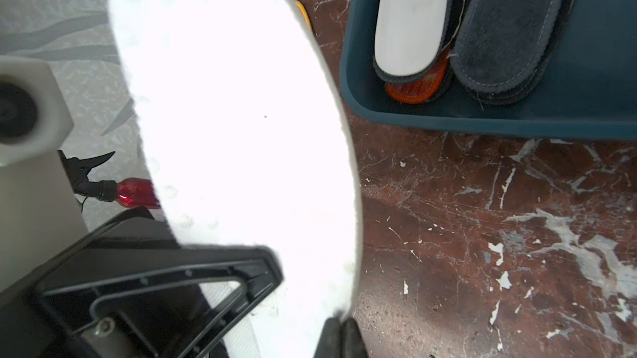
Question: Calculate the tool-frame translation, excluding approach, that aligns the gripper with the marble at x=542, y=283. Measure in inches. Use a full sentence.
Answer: The in-plane displacement from the gripper axis to the marble at x=542, y=283 amounts to 6.0 in right and 2.6 in down.

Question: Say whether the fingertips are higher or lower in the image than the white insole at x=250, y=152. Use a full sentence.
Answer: The fingertips are lower in the image.

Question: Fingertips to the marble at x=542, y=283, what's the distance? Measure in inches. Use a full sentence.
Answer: Distance from the claw tips to the marble at x=542, y=283 is estimated at 7.3 in.

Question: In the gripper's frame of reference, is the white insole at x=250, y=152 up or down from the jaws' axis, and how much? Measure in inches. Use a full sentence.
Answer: For the arm to point straight at the white insole at x=250, y=152, its up/down shift in the end effector's frame is 2.2 in up.

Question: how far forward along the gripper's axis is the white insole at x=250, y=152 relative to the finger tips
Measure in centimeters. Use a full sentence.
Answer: The axial distance from the jaws to the white insole at x=250, y=152 is 2.0 cm.

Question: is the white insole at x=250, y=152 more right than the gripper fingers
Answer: No.

